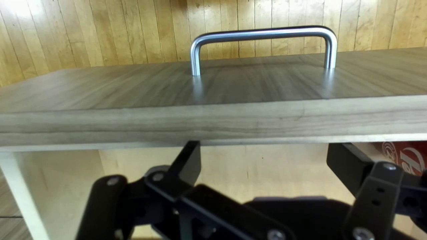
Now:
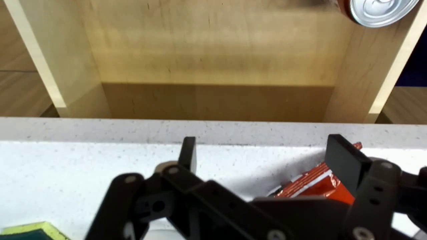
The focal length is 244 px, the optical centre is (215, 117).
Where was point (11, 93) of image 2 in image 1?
out of view
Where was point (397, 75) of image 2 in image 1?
out of view
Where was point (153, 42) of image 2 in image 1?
hidden
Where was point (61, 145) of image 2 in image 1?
out of view
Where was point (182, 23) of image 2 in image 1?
[217, 178]
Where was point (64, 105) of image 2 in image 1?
out of view
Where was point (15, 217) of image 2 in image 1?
out of view
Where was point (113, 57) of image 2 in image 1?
hidden
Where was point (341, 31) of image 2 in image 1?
hidden
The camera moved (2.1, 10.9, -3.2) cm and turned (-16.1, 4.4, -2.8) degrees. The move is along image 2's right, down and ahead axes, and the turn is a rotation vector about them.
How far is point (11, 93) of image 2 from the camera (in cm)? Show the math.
In image 1: out of view, so can't triangulate
Depth by eye ~ 34.8 cm
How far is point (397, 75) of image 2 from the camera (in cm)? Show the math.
In image 1: out of view, so can't triangulate
Depth by eye ~ 24.3 cm
